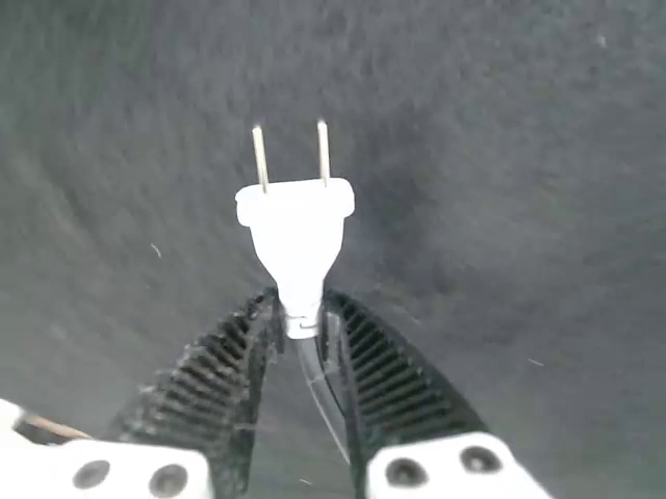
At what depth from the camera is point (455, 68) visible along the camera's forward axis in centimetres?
11.5

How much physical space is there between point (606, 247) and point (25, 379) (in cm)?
23.6

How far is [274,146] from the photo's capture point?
133 millimetres

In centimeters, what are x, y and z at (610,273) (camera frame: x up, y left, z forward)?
(-0.9, -8.4, 14.0)

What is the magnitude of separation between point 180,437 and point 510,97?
10.5cm

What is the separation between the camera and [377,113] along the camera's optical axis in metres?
0.124

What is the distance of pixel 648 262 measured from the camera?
0.137 m

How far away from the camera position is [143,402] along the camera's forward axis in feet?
0.293

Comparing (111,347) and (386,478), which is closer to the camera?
(386,478)

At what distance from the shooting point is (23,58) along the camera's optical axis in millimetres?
130

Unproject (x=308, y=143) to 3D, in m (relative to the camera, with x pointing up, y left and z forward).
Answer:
(0.028, 0.005, 0.131)

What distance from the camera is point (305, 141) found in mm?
131

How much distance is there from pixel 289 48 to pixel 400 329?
0.097 meters

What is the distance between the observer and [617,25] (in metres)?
0.105

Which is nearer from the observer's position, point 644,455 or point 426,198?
point 426,198

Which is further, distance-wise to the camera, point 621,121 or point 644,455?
point 644,455

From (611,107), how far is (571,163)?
0.016m

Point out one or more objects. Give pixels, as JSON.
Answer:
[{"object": "white plug", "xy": [297, 224]}]
